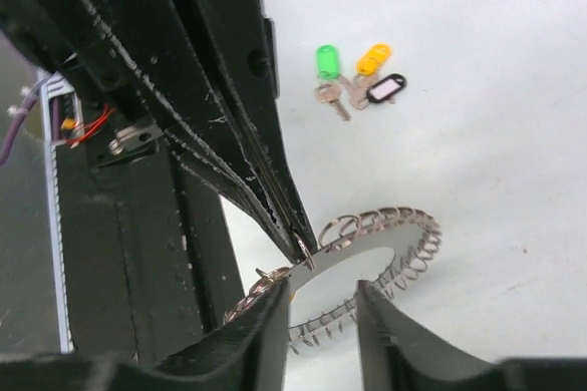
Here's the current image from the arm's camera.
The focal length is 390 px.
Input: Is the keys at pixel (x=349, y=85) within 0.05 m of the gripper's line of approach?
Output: nope
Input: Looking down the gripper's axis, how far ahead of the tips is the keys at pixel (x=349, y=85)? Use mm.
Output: 309
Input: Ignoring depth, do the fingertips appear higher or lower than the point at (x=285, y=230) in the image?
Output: lower
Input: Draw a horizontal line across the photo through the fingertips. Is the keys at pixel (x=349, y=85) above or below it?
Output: above
